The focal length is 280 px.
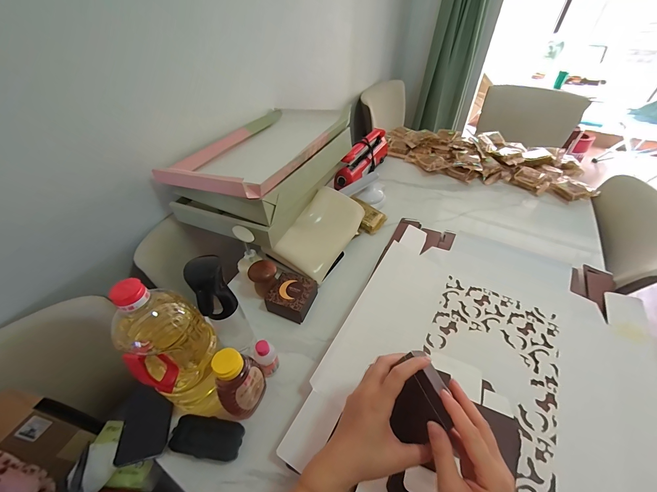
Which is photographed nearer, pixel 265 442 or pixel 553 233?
pixel 265 442

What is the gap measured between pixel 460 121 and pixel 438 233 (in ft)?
4.43

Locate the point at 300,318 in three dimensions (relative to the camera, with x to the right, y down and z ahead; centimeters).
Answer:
(-5.8, 15.2, 59.0)

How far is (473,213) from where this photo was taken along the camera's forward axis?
0.83 metres

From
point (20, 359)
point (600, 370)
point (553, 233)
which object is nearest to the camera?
point (600, 370)

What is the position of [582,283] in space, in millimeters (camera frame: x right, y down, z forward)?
(558, 82, 616)

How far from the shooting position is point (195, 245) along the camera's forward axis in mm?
719

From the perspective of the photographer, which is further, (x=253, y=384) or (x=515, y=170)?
(x=515, y=170)

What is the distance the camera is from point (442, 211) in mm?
838

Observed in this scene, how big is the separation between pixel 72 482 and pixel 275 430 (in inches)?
15.37

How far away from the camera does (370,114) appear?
1.37 meters

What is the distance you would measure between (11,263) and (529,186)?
123.4cm

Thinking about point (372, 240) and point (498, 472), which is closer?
point (498, 472)

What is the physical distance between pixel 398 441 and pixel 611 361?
0.45 metres

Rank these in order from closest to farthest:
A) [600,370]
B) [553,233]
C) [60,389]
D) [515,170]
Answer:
[600,370], [60,389], [553,233], [515,170]

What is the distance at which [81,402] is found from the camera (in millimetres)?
627

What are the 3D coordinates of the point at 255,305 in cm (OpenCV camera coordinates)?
(-16.4, 13.4, 63.2)

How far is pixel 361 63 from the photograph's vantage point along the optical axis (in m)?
1.30

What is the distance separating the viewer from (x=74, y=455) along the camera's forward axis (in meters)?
0.52

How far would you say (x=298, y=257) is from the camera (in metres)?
0.68

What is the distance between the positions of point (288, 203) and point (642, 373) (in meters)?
0.71

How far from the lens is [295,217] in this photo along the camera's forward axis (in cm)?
69.9

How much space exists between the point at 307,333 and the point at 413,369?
30.8 cm
